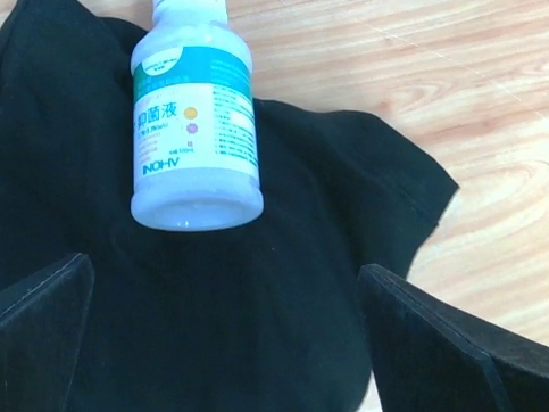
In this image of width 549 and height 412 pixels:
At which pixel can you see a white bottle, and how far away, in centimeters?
(194, 100), 15.6 centimeters

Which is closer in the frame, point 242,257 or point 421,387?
point 421,387

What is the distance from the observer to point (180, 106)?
0.155 metres

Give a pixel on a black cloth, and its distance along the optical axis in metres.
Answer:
[75,213], 0.163 metres

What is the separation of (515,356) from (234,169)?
0.098 m

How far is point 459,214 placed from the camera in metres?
0.242

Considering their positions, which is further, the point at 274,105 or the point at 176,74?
the point at 274,105

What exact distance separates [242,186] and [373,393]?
0.425 feet

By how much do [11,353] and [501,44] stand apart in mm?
248

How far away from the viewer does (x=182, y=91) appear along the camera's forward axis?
0.514 feet

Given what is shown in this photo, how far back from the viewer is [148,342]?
6.84 inches

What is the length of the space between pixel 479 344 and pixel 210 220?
0.105 m

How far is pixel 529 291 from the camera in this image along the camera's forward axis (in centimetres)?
25.1

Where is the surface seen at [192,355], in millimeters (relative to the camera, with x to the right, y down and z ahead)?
(-31, 56, 182)

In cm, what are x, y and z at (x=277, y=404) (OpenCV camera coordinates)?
(0.1, 7.9, 19.7)

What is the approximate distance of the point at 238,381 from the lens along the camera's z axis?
0.189m

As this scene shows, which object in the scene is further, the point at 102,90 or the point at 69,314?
the point at 102,90

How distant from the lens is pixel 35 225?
15.8cm

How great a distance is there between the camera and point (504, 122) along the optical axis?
0.248 m
